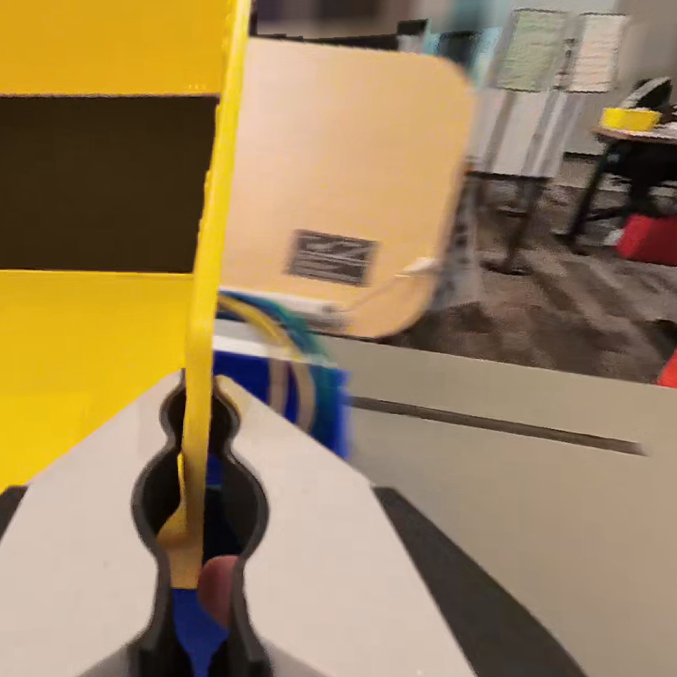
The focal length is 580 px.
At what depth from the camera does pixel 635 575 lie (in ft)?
1.538

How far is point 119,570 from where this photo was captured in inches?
2.77

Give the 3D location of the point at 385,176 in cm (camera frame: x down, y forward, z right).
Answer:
(-12.8, 53.8, 3.0)

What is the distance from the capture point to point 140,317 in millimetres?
228

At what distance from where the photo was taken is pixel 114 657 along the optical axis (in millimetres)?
58

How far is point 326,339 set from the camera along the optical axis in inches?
30.76

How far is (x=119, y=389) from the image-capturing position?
0.204 metres

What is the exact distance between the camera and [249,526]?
0.315 ft

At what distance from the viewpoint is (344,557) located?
0.263 ft

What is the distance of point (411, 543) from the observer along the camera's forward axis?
0.085 m
